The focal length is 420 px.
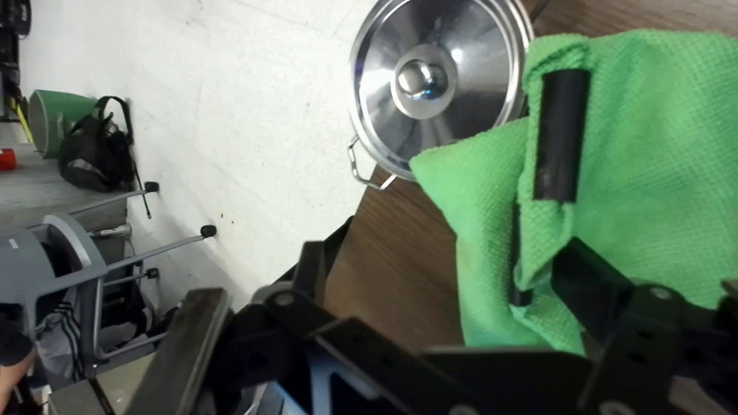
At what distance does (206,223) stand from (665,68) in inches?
75.74

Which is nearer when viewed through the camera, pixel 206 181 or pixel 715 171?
pixel 715 171

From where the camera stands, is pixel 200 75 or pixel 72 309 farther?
pixel 200 75

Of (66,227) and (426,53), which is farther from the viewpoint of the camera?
(66,227)

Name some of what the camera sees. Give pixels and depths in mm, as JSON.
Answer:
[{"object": "green towel", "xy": [640, 168], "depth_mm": 146}, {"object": "lidded pot", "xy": [441, 86], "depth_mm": 196}]

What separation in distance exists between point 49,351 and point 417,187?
1820 mm

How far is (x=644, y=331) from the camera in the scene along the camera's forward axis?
0.092 meters

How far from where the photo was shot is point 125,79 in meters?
2.185

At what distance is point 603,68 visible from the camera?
0.132 metres

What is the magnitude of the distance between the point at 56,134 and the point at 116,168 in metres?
0.367

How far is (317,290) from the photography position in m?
0.128

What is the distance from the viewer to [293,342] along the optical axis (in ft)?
0.329

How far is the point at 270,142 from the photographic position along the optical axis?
1.511 meters

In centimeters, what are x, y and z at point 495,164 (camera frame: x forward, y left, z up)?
(14.5, -4.3, 1.5)

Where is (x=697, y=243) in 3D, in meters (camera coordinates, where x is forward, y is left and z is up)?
(0.143, -0.111, -0.012)

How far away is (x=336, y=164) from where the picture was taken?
1328mm

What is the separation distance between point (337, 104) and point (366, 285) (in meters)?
1.065

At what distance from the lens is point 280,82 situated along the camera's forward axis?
142.9 cm
